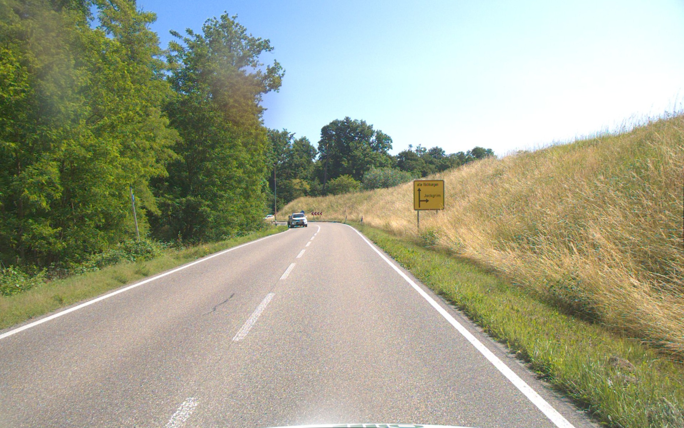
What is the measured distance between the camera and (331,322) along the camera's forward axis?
780 centimetres

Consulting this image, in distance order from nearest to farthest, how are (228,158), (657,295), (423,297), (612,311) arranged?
(657,295) → (612,311) → (423,297) → (228,158)

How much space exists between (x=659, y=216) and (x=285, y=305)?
6.34m

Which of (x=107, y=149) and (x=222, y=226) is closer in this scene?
(x=107, y=149)

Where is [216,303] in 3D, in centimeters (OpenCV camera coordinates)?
(-215, 144, 939)

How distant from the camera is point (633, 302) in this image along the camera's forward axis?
7.05 m

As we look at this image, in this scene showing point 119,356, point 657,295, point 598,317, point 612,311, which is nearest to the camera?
point 119,356

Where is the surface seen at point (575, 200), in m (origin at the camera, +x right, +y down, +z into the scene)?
(6.01, -0.26, 15.16)

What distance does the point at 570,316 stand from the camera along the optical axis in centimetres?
856

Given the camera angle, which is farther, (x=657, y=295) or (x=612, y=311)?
(x=612, y=311)

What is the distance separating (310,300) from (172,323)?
2648 millimetres

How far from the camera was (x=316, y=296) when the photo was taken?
10.2m

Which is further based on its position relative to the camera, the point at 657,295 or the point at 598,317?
the point at 598,317

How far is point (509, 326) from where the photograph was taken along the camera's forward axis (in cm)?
694

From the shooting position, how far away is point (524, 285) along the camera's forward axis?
11637 millimetres

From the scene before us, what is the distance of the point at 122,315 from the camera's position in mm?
8360

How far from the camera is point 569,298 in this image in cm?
986

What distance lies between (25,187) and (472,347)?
45.2 ft

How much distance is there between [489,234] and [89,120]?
564 inches

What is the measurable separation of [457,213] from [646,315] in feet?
50.7

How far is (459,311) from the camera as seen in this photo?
8.87 m

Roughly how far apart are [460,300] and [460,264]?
457 centimetres

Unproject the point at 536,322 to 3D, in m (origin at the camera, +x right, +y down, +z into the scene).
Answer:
(2.43, 1.38, 7.42)
